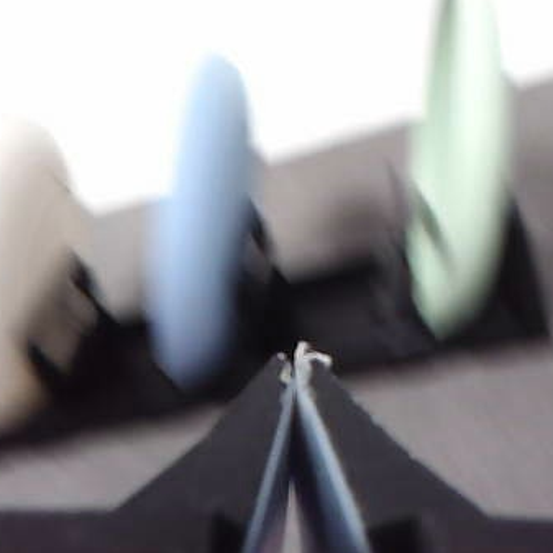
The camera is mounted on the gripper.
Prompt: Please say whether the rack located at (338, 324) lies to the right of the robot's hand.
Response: yes

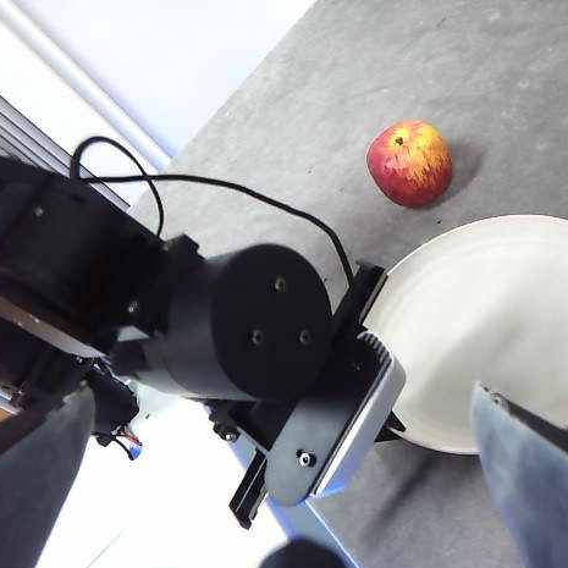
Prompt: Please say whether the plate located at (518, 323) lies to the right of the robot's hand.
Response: yes

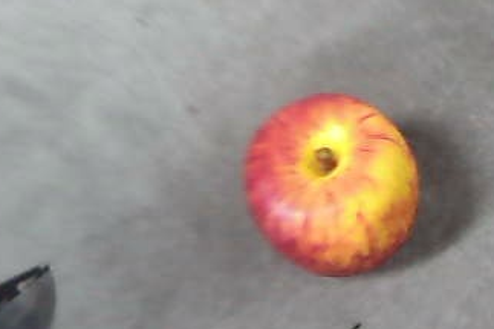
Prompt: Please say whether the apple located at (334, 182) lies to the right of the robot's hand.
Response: yes

